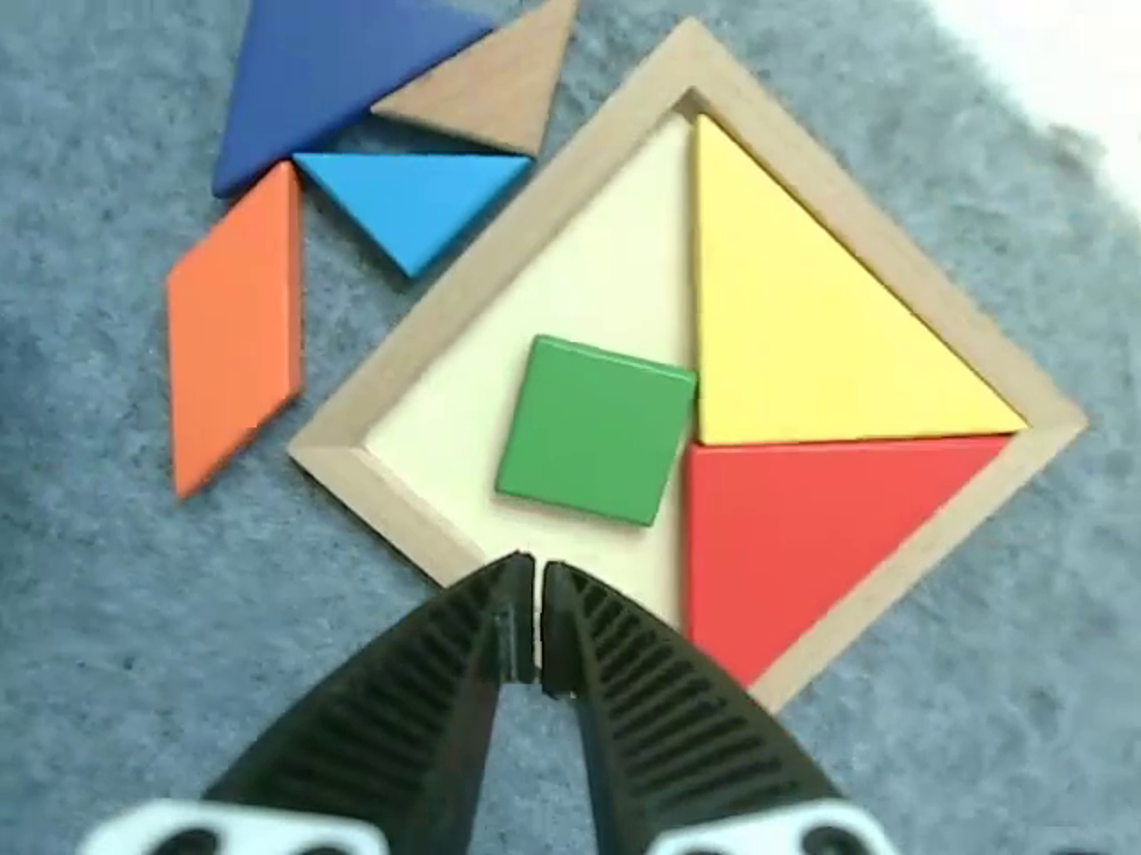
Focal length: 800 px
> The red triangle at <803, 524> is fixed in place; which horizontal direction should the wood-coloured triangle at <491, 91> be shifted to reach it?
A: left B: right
B
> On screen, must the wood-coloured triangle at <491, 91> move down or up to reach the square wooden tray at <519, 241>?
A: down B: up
A
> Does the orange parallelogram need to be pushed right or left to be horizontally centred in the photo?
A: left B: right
B
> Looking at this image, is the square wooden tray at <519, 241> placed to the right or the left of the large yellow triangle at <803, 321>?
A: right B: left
B
